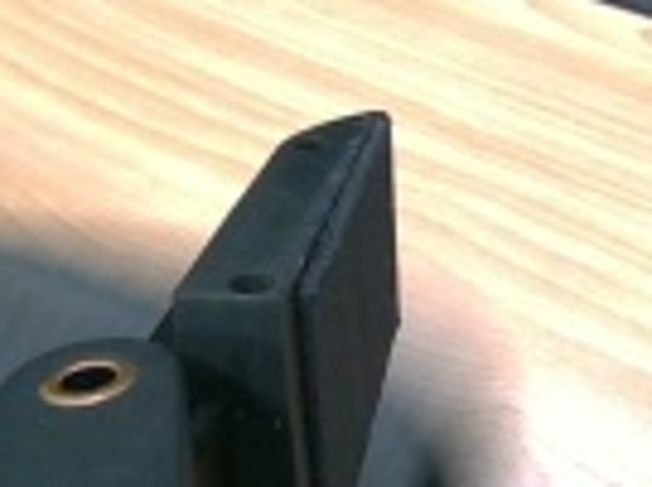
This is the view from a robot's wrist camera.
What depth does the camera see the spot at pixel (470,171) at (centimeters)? 32.4 centimeters
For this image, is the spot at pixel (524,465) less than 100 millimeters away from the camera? No
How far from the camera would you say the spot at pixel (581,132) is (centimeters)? 32.6 centimeters
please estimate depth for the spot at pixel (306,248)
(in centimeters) 7.8 centimeters
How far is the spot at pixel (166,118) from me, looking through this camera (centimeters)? 36.9 centimeters
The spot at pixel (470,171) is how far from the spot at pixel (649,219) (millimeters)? 58 millimeters
